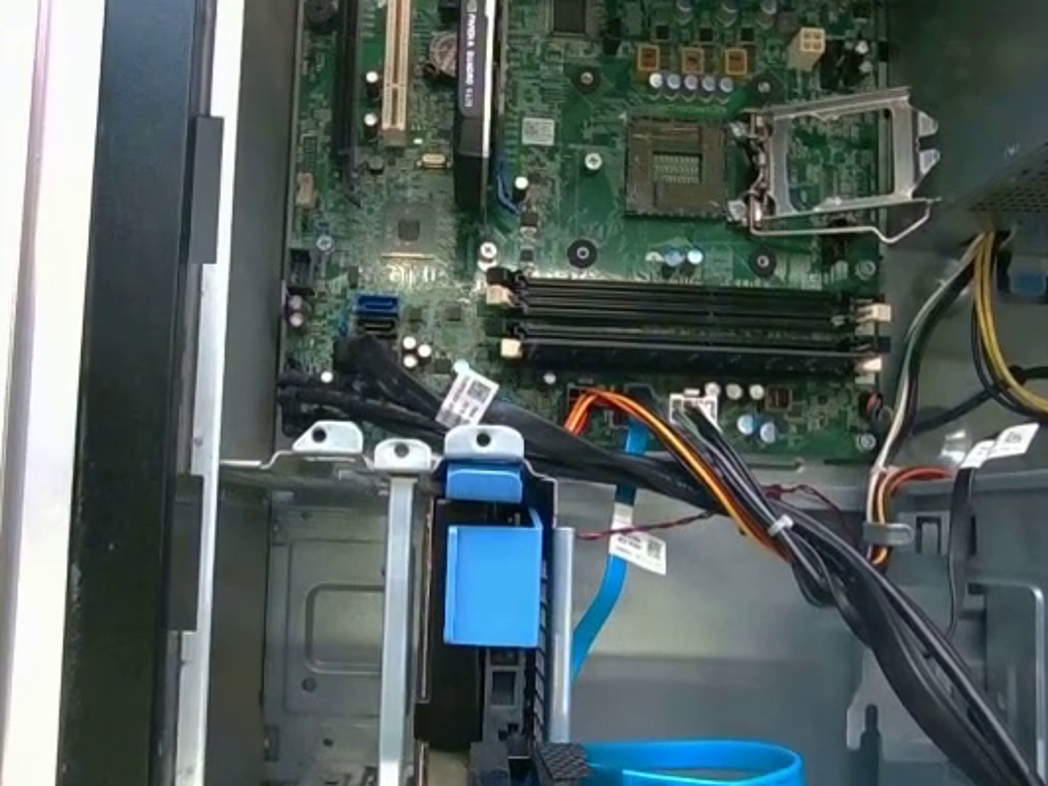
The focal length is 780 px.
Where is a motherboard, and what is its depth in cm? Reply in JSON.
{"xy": [526, 172], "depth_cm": 32.2}
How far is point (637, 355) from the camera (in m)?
0.296
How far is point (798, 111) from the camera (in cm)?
31.8
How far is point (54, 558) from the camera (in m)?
0.324
